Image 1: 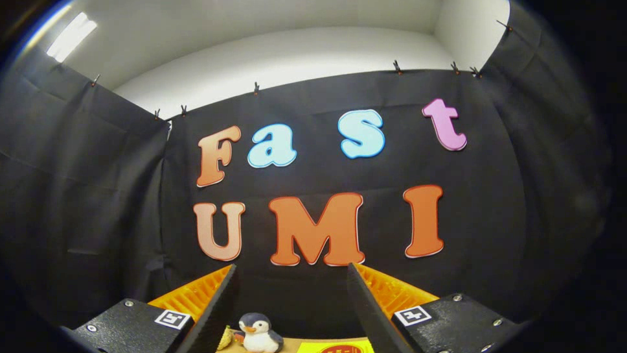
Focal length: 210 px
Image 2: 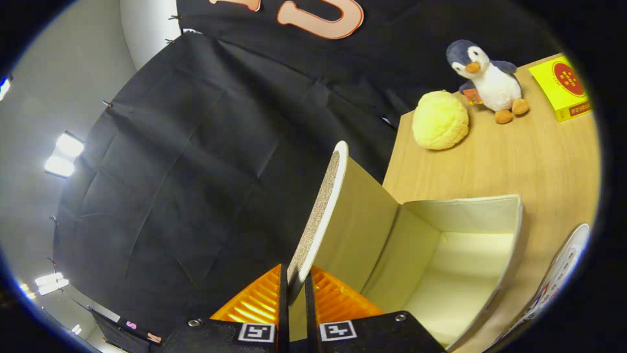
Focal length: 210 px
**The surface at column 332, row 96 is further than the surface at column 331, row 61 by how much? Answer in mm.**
138

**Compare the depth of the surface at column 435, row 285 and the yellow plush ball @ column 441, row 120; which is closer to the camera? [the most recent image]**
surface at column 435, row 285

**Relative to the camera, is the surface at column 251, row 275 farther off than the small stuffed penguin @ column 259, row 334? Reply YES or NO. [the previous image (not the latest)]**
YES

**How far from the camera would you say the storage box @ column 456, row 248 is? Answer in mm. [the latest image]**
307

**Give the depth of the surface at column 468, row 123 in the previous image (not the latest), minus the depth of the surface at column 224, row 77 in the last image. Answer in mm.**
-152

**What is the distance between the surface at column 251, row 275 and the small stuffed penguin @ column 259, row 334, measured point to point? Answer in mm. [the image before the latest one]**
335

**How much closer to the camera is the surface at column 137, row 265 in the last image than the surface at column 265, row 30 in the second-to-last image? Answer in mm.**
1114

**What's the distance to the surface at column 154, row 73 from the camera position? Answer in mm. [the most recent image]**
764

